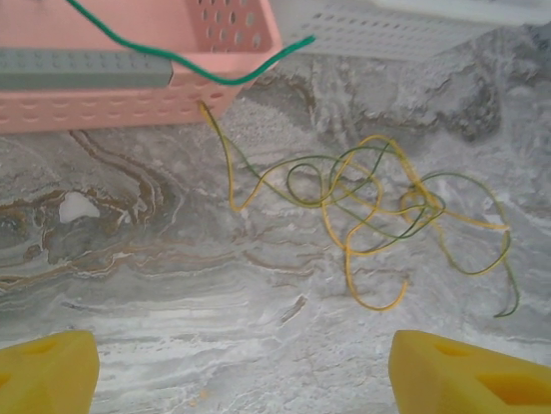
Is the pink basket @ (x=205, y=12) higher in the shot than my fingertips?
Yes.
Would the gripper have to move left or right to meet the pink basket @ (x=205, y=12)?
Left.
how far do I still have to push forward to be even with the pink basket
24.1 cm.
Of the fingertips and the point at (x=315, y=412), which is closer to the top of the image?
The fingertips.
